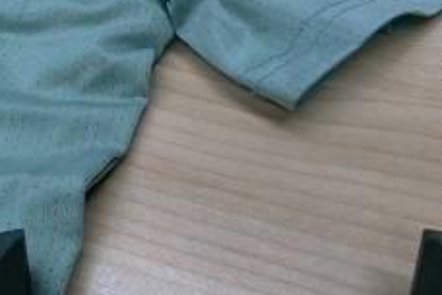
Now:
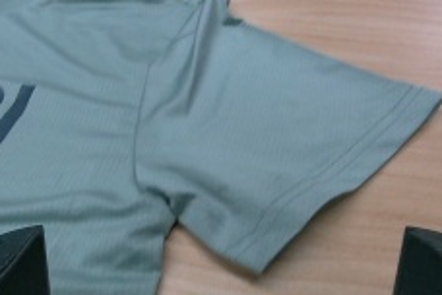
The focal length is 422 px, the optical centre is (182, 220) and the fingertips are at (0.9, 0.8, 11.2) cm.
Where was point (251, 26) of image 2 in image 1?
out of view
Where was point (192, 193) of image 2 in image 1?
out of view
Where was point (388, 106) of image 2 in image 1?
out of view
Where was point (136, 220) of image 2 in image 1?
[117, 25]
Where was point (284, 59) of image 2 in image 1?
out of view
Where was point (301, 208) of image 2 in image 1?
[360, 20]
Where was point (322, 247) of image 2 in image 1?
[378, 87]
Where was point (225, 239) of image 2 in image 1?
[245, 58]
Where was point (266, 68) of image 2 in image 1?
out of view
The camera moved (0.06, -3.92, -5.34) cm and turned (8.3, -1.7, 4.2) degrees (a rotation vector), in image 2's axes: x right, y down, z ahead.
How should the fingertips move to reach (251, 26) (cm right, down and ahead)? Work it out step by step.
Match in image 1: out of view, so can't triangulate
Depth by eye: about 29.5 cm
Right of the camera = (x - centre x) * depth / focal length = (251 - 182) * 29.5 / 422 = 4.8 cm
Down from the camera = (y - centre y) * depth / focal length = (26 - 220) * 29.5 / 422 = -13.6 cm
Offset = (right, down, depth) - fingertips = (4.8, -13.6, 29.5) - (0.9, 0.8, 11.2) = (3.9, -14.4, 18.3) cm
Is that point where the fingertips would close? no
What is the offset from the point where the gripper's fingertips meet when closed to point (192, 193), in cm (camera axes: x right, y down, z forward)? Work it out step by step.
Match in image 1: out of view, so can't triangulate
Depth by eye: about 19.6 cm
Right of the camera = (x - centre x) * depth / focal length = (192 - 182) * 19.6 / 422 = 0.5 cm
Down from the camera = (y - centre y) * depth / focal length = (193 - 220) * 19.6 / 422 = -1.3 cm
Offset = (right, down, depth) - fingertips = (0.5, -1.3, 19.6) - (0.9, 0.8, 11.2) = (-0.4, -2.1, 8.4) cm
Is that point where the fingertips would close? no
